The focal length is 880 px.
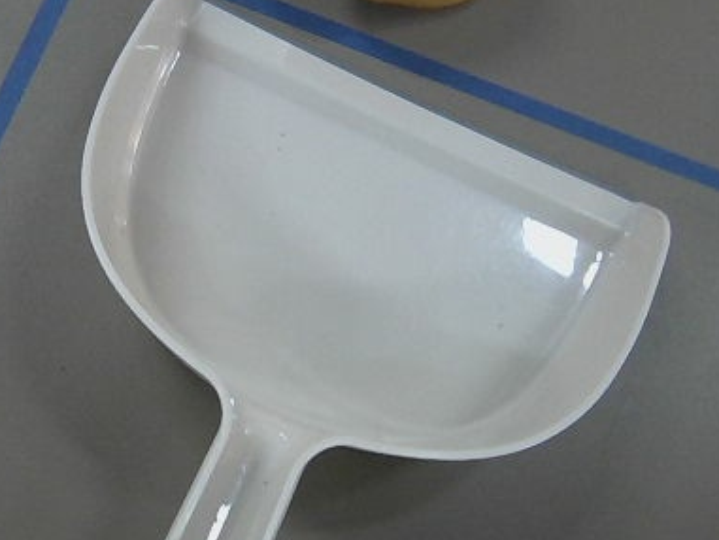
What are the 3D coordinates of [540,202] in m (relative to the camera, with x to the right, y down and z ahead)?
(0.078, -0.029, 0.393)

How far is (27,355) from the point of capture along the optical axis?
33.5cm

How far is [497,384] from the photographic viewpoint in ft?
1.20

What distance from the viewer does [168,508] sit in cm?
32.8

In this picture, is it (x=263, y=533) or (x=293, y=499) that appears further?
(x=293, y=499)

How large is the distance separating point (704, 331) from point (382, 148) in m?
0.16

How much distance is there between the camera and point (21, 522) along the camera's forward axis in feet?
1.04

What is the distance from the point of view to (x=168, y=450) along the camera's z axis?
33.5 centimetres

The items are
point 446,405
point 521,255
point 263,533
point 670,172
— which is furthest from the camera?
point 670,172

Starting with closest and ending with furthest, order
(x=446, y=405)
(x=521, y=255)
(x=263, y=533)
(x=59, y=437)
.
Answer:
(x=263, y=533), (x=59, y=437), (x=446, y=405), (x=521, y=255)

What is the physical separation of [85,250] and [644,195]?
0.24 meters

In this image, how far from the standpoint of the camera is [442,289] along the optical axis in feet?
1.23

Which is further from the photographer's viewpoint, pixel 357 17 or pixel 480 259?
pixel 357 17

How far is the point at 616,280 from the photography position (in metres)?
0.39

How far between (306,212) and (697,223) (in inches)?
6.90

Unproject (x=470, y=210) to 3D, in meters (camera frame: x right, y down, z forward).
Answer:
(0.048, -0.025, 0.387)

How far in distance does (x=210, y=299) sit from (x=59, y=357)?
64 millimetres

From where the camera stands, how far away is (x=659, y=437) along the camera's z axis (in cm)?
37.4

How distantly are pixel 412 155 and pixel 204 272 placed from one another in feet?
0.34

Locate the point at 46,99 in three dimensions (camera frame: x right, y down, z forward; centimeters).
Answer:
(-13.3, -7.3, 36.8)

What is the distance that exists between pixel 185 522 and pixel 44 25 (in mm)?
233

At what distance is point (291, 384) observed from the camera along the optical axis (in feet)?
1.14

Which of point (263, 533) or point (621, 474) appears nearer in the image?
point (263, 533)
